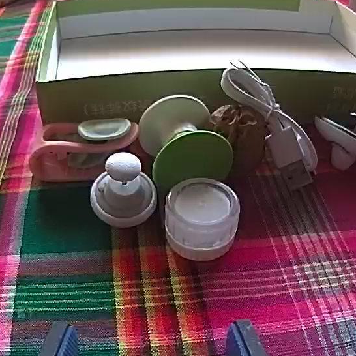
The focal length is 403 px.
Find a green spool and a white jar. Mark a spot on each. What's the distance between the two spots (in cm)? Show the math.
Green spool: at (190, 156), depth ≈ 15.2 cm
White jar: at (203, 214), depth ≈ 14.1 cm
Gap in the image plane ≈ 2.3 cm
Depth gap = 15.2 − 14.1 = 1.1 cm
Total distance = √(gap in the image plane² + depth gap²) = √(2.3² + 1.1²) = 2.5 cm
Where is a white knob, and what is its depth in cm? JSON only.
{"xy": [123, 191], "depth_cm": 14.7}
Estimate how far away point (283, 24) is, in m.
0.295
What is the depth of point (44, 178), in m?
0.173
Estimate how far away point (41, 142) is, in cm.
16.5
